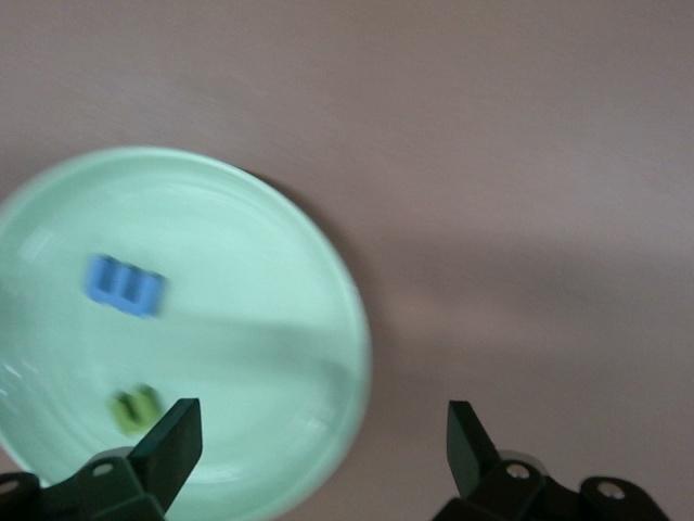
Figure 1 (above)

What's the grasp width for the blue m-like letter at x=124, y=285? 2.4 cm.
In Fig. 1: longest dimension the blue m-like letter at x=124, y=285 3.9 cm.
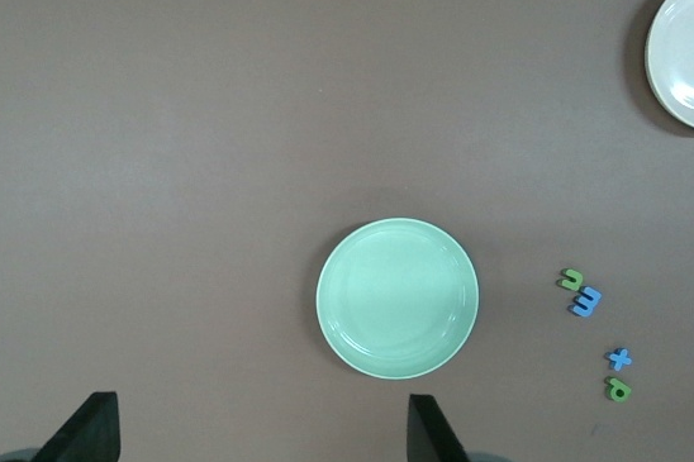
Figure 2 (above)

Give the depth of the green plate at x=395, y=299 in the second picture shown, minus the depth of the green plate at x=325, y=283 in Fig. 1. 41.1 cm.
